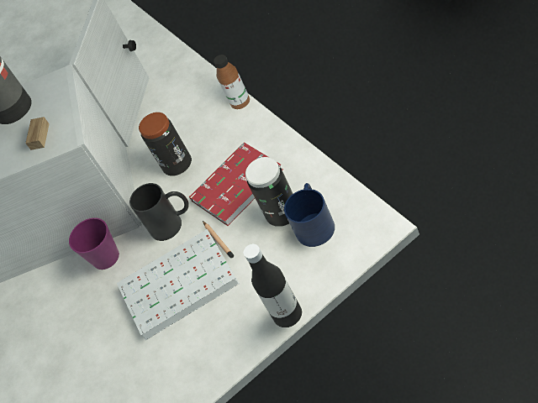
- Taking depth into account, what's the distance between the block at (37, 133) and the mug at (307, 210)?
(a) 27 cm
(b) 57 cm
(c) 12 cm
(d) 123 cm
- b
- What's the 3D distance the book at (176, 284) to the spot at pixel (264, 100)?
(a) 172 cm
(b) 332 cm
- a
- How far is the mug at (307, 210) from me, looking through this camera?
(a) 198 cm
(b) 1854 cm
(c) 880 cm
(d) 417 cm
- a
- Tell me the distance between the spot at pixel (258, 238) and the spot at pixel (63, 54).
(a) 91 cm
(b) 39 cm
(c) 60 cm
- a
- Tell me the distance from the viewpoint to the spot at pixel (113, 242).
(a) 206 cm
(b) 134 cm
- a
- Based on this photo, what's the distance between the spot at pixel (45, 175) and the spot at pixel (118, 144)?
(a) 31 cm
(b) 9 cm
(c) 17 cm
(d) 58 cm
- a
